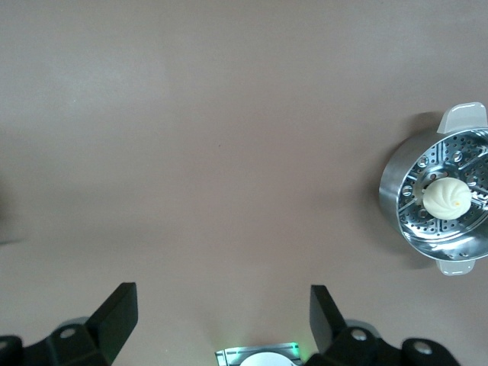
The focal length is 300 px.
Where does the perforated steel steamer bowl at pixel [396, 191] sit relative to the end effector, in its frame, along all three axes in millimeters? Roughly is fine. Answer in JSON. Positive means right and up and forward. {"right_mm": 269, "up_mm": 9, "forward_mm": 336}
